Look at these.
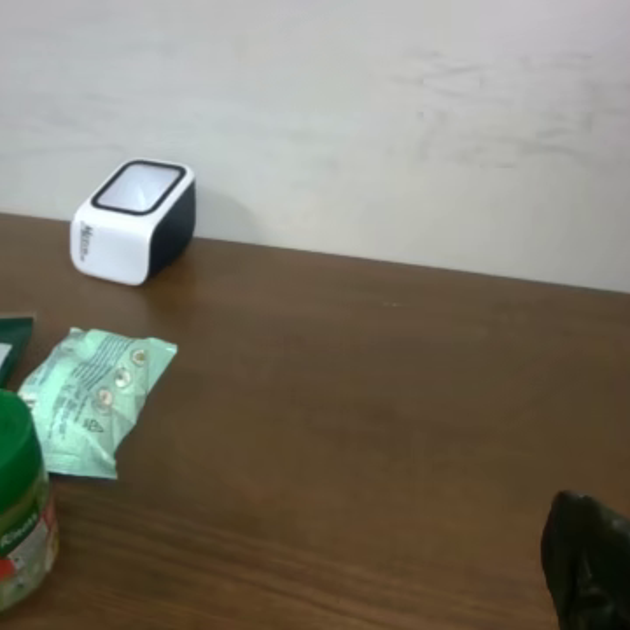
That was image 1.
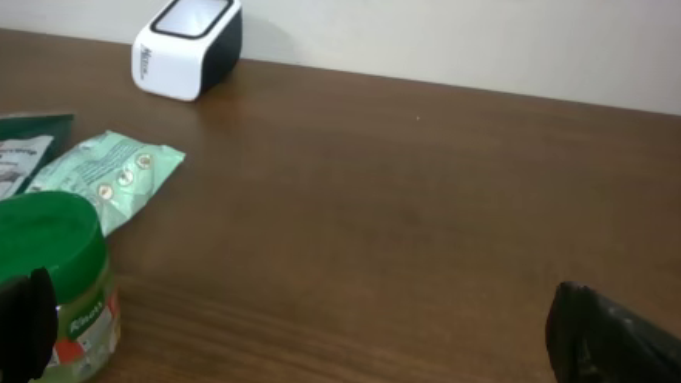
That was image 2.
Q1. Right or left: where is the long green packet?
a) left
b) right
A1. a

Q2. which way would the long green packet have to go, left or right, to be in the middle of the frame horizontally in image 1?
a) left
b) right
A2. b

